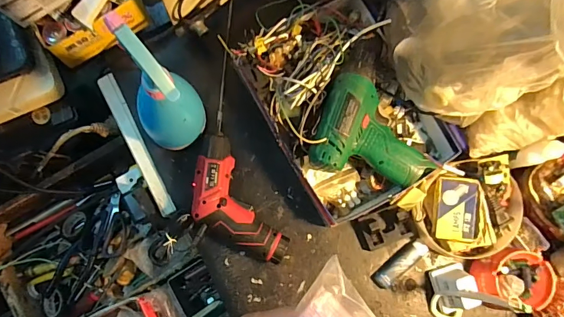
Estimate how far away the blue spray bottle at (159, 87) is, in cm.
45.2
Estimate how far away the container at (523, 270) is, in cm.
52.4
